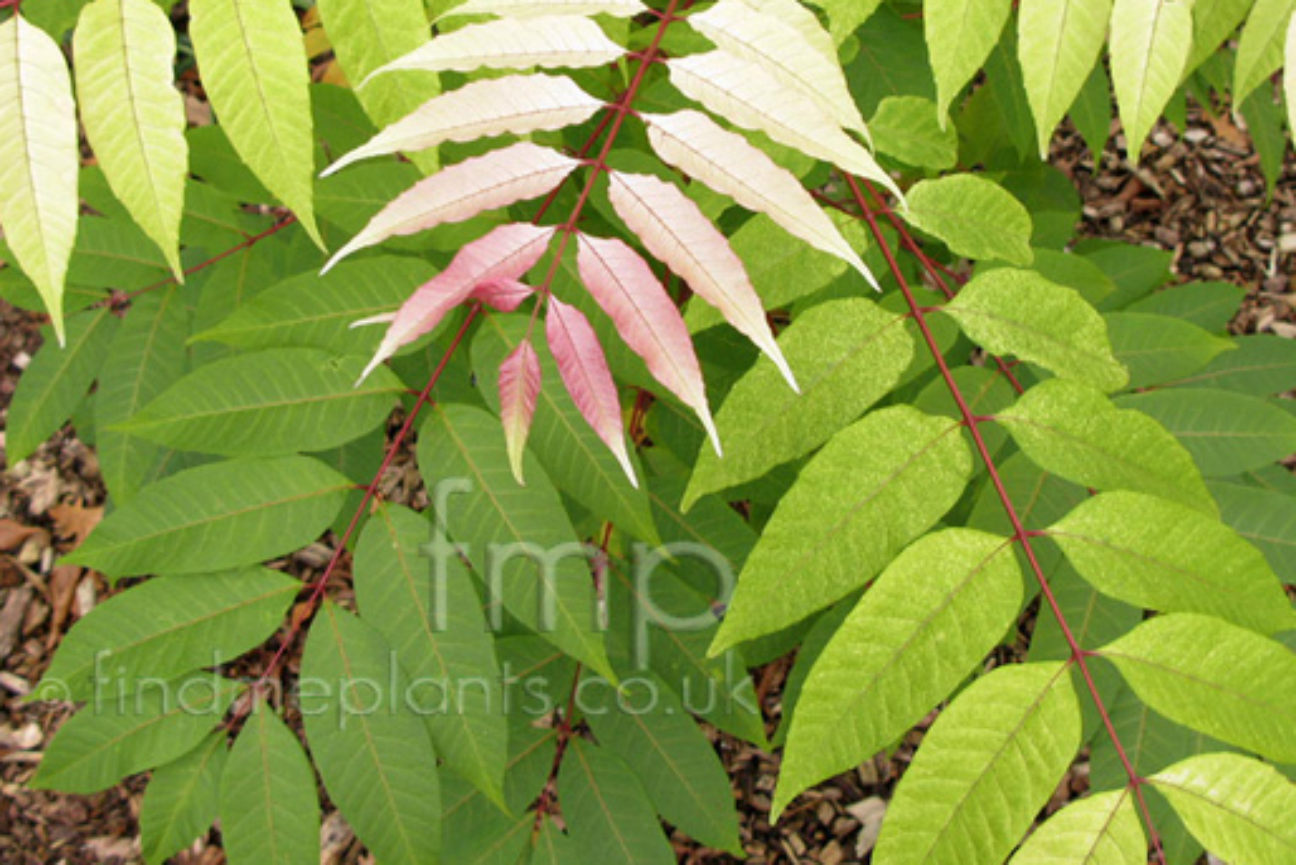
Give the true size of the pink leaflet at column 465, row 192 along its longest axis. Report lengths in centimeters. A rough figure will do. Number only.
8
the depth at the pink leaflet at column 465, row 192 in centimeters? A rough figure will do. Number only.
52
